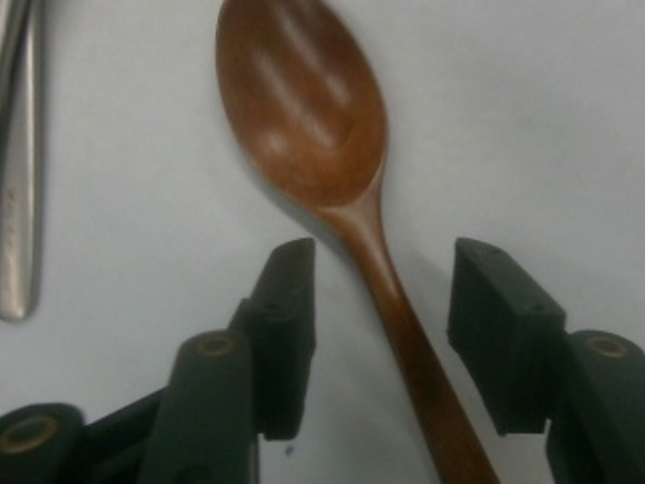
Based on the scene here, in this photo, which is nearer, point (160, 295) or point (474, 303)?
point (474, 303)

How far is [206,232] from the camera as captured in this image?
0.434ft

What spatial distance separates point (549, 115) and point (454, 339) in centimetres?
7.6

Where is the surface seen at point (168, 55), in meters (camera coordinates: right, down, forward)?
(-0.048, -0.058, 0.138)

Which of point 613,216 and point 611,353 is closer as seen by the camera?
point 611,353

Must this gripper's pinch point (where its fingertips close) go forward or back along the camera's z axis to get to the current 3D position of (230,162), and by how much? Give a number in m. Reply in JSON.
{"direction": "forward", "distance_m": 0.021}

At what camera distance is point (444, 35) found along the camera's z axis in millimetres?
130

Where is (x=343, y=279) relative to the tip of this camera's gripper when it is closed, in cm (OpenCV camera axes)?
(-0.8, 0.4, 1.5)

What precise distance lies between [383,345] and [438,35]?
0.307 ft

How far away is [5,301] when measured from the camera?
0.137 m

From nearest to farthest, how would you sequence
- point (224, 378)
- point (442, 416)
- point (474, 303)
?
point (224, 378)
point (474, 303)
point (442, 416)

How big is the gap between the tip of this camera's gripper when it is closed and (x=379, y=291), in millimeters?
12

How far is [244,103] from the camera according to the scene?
0.116m

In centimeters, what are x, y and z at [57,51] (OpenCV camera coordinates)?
(-8.3, -6.0, 14.1)

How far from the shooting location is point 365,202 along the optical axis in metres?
0.122

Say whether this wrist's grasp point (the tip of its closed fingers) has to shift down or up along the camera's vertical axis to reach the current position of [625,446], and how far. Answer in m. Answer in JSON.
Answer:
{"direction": "down", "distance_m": 0.016}

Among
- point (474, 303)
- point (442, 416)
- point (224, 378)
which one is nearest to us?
point (224, 378)

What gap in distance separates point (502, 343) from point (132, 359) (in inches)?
4.18

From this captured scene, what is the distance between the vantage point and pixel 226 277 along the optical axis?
13.1cm

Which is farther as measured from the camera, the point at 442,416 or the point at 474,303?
the point at 442,416

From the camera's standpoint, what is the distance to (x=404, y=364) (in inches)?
4.69

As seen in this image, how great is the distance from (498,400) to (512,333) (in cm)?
1.4

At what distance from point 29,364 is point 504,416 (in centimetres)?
13.4

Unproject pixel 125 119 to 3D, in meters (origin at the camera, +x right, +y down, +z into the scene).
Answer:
(-0.060, -0.038, 0.137)

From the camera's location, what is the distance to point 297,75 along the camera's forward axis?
10.4 cm

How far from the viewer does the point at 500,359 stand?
0.241 feet

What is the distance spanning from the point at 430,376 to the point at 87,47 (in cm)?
14.3
